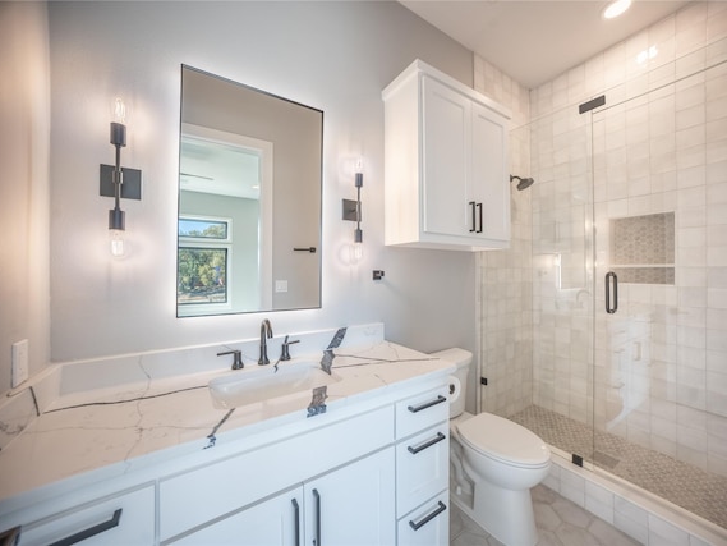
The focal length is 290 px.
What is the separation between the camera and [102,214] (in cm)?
106

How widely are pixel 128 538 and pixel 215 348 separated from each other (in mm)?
618

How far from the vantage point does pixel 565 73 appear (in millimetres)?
2273

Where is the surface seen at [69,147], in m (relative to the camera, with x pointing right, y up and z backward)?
(-0.96, 0.41, -1.01)

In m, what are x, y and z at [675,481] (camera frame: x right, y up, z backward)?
(1.82, -1.21, -1.56)

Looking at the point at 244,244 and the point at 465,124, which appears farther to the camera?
the point at 465,124

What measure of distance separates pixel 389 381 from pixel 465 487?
3.63 feet

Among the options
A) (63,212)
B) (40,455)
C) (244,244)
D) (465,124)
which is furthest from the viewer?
(465,124)

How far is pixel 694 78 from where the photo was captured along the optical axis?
1656mm

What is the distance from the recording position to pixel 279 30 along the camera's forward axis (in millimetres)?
1380

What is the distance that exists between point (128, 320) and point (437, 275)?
157cm

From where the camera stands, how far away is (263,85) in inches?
53.3

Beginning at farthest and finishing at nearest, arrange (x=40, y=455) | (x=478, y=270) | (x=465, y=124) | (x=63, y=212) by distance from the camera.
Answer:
(x=478, y=270) → (x=465, y=124) → (x=63, y=212) → (x=40, y=455)

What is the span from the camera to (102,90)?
1054 millimetres

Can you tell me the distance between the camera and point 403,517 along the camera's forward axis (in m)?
1.04

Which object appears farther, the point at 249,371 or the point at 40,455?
the point at 249,371

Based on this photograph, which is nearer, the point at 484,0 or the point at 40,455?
the point at 40,455

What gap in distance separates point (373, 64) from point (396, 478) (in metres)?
2.04

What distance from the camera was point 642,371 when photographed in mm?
1910

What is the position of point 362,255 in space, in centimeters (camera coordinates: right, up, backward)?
(0, 10, -158)

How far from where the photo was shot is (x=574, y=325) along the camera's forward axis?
2201 millimetres

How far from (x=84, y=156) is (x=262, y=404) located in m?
1.02

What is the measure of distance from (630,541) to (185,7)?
3143 millimetres
